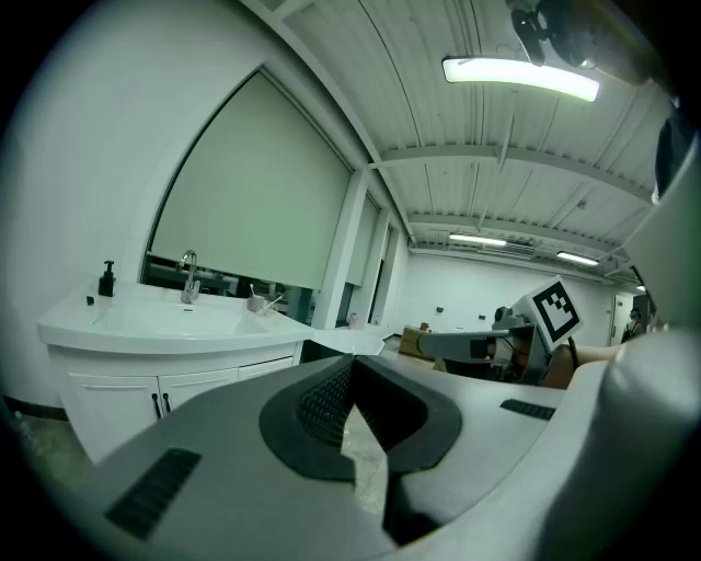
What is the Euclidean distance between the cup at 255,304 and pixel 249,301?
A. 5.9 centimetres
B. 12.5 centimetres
A
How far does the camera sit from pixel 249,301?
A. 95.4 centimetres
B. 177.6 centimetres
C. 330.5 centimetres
A
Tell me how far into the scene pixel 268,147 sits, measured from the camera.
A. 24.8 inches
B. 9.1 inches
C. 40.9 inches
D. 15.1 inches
C
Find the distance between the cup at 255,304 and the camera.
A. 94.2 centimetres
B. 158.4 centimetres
A
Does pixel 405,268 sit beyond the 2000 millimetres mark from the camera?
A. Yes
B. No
A
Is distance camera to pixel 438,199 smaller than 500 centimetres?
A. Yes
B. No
A
